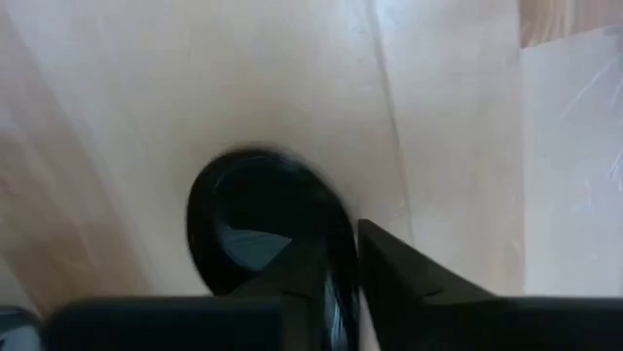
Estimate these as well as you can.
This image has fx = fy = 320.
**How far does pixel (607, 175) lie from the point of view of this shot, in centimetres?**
I'd say 11.4 centimetres.

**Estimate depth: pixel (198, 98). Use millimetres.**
Its depth is about 96 millimetres.

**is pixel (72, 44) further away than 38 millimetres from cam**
Yes

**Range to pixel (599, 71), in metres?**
Looks like 0.102 metres.

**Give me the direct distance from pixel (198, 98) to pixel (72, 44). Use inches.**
Estimated: 1.5 inches.

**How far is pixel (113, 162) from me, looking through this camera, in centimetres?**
It's 10.0 centimetres away.

